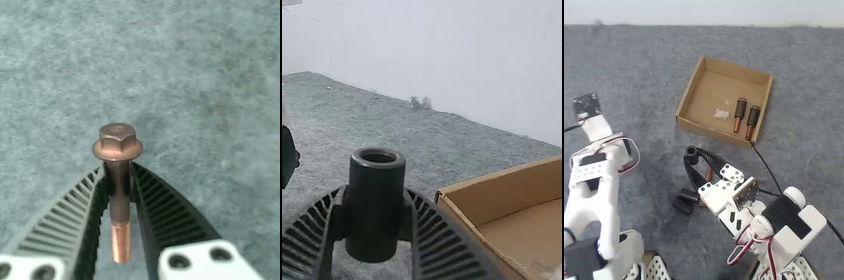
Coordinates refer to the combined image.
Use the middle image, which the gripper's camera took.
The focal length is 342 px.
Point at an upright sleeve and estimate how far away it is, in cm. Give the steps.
Pixel: (376, 170)
Opposite edges: (345, 203), (403, 206)
Size in pixels = √((403 - 345)² + (206 - 203)²) = 58 px
Real size ≈ 1.9 cm
Distance from the camera = focal length × real size / size in pixels = 342 × 1.9 / 58 = 11.2 cm
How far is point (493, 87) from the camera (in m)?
0.520
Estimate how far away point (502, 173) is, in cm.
27.3
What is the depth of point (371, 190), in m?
0.109
